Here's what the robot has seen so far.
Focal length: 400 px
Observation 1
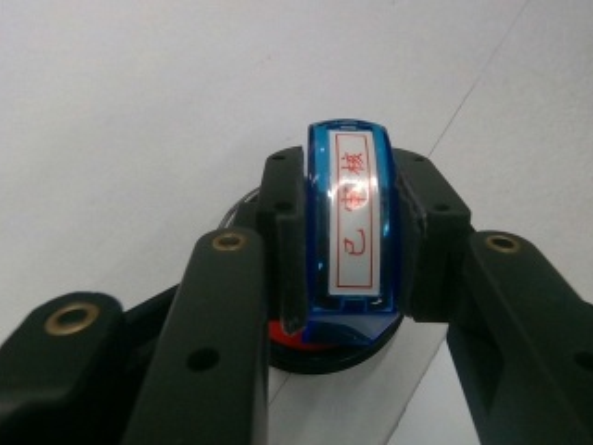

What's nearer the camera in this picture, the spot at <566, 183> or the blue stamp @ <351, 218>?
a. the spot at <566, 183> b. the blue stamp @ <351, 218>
b
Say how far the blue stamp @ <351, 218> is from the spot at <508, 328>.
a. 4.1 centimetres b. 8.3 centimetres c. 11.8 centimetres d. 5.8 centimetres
a
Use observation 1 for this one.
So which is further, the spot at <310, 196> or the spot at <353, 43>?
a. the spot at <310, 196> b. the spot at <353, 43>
b
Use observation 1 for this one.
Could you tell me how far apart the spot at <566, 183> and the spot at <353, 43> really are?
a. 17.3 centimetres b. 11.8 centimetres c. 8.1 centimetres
b
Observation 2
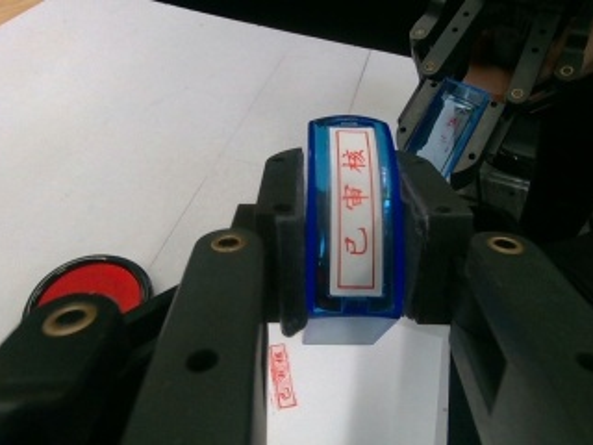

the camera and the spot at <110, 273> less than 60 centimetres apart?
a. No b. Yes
b
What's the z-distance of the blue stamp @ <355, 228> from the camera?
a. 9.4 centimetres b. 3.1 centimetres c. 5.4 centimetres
a
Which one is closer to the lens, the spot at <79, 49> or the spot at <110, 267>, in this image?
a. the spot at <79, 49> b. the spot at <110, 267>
b
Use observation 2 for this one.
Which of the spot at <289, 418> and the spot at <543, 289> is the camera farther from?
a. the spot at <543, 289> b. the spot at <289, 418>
b
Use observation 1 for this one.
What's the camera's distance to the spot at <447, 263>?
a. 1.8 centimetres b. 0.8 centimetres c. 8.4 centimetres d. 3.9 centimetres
c
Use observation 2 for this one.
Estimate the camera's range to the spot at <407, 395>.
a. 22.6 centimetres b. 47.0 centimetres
a
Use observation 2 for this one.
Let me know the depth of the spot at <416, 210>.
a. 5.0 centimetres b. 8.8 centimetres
b
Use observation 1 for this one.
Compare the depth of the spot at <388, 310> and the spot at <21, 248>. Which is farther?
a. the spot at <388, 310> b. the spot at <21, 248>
b
